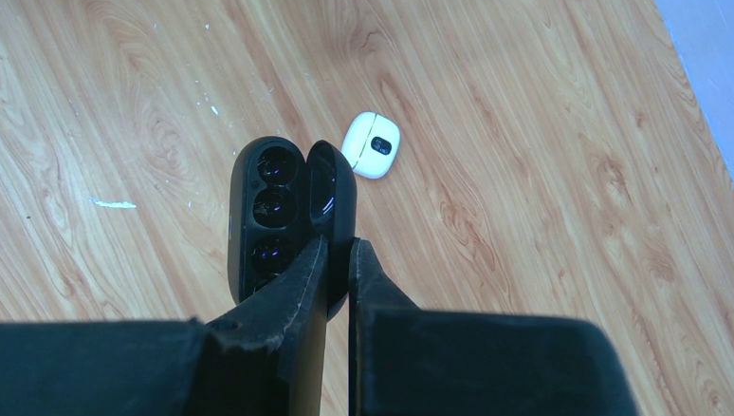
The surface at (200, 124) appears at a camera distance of 32 cm.
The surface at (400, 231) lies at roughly 37 cm from the camera.
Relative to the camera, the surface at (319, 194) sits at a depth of 14 cm.
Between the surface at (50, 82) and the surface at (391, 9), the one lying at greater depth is the surface at (391, 9).
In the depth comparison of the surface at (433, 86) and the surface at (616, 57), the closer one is the surface at (433, 86).
